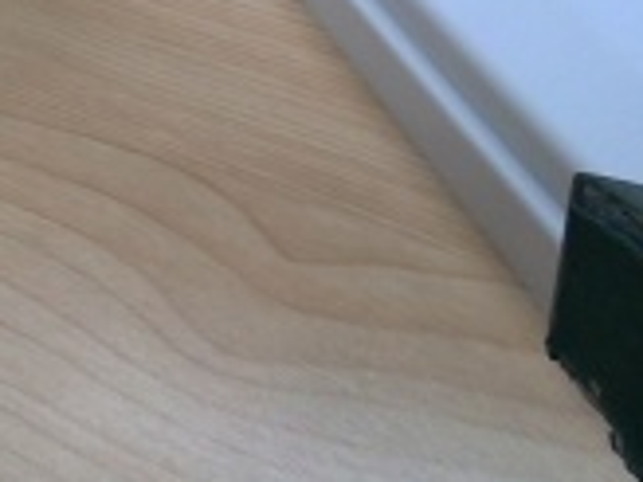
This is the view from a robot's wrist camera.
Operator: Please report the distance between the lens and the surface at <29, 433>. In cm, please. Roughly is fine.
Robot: 15 centimetres
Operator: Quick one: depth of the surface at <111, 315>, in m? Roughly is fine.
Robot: 0.17 metres
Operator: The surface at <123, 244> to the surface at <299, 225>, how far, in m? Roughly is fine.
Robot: 0.04 metres
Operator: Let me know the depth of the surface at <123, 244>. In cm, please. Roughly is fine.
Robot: 18 centimetres
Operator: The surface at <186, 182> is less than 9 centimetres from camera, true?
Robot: nope
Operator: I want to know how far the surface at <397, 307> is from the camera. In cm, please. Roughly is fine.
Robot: 17 centimetres
